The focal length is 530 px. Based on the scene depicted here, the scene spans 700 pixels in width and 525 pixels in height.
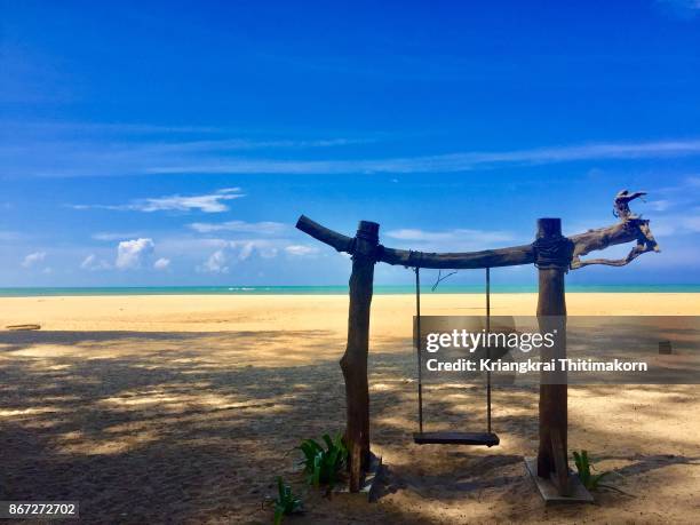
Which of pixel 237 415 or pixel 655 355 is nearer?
pixel 237 415

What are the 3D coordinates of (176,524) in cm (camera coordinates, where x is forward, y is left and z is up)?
(516, 170, -257)

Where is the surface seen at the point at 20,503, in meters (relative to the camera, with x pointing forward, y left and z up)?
(5.70, 3.58, -2.62)

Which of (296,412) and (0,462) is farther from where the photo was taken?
(296,412)

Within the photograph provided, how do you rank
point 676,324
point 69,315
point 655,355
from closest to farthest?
point 655,355, point 676,324, point 69,315

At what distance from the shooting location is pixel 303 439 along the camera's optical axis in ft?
25.8

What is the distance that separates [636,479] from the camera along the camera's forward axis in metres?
6.10

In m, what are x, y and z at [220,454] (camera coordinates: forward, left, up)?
(7.15, 1.77, -2.62)

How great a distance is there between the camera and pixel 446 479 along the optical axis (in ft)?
21.5

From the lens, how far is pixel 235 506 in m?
5.54

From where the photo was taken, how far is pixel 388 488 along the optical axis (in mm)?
6039

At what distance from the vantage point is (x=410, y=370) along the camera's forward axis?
1301 cm

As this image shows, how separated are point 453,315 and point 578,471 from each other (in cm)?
2613

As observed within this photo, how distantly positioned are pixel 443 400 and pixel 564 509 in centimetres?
475

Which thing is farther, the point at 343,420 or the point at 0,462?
the point at 343,420

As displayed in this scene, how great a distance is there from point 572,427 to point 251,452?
5.04 metres

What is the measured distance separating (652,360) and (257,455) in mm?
11393

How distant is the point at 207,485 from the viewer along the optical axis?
20.0ft

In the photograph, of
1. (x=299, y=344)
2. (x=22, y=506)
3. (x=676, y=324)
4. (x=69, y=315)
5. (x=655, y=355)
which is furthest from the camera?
(x=69, y=315)

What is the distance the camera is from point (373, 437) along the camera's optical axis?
796 centimetres

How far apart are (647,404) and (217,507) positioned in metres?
7.97

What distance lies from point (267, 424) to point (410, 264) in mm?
3815

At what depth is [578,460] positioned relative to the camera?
5934 millimetres
